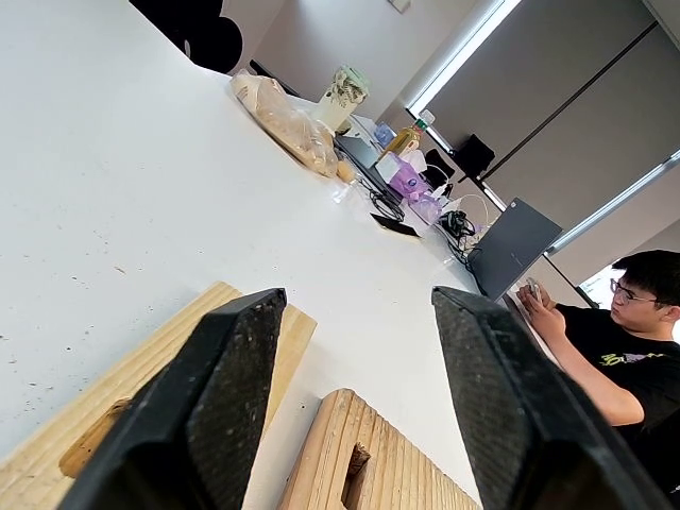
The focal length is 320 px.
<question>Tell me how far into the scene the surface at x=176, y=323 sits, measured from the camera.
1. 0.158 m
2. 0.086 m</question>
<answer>1.</answer>
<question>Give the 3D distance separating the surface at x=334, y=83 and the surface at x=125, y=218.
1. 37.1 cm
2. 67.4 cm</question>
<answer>2.</answer>
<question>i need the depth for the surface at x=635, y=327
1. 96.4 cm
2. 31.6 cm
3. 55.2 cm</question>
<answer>1.</answer>
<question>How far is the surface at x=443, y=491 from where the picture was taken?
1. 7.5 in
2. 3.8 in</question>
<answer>1.</answer>
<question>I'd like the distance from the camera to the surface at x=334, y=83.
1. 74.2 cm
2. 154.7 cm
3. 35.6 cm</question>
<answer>1.</answer>
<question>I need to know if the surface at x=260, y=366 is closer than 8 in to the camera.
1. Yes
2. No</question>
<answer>1.</answer>
